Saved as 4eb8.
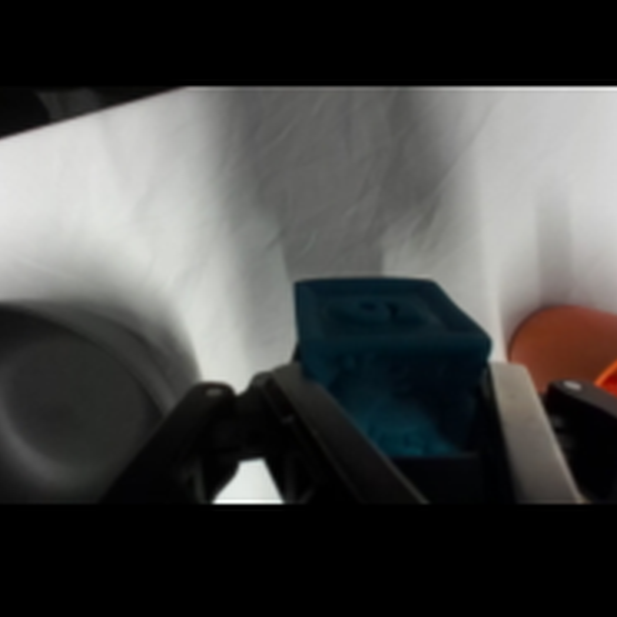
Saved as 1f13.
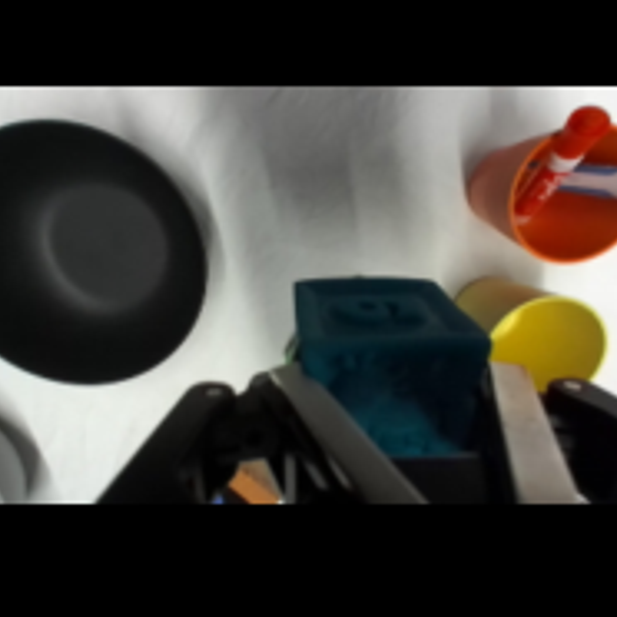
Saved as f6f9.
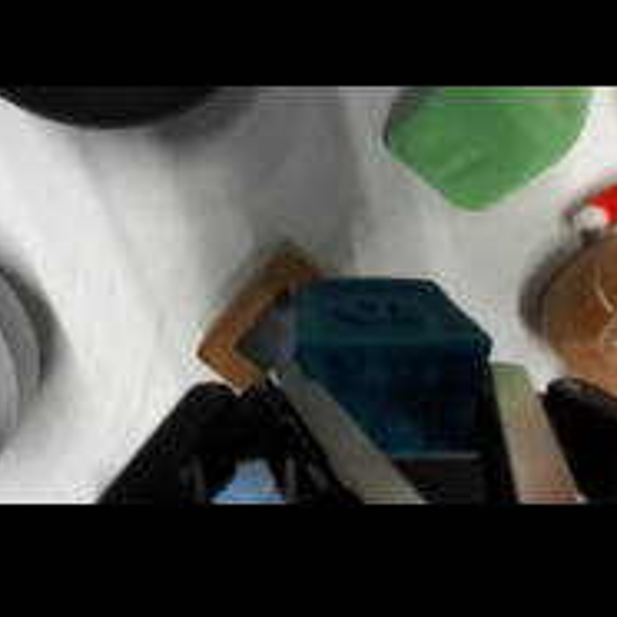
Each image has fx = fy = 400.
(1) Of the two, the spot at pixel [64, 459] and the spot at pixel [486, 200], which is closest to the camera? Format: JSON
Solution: {"answer": "spot at pixel [486, 200]"}
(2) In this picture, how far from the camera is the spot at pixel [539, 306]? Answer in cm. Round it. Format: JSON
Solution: {"answer_cm": 29}
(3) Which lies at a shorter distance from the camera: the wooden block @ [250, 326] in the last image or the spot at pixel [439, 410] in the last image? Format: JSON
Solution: {"answer": "spot at pixel [439, 410] in the last image"}
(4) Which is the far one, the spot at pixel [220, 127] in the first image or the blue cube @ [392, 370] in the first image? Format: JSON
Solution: {"answer": "spot at pixel [220, 127] in the first image"}
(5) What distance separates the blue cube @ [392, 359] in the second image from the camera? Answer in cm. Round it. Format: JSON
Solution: {"answer_cm": 11}
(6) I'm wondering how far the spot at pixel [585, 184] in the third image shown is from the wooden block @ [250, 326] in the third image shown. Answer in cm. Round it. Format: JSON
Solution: {"answer_cm": 23}
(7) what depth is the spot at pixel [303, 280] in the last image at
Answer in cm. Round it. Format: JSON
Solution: {"answer_cm": 24}
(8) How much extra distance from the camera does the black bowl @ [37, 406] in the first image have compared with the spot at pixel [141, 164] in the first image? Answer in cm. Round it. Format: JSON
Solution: {"answer_cm": 4}
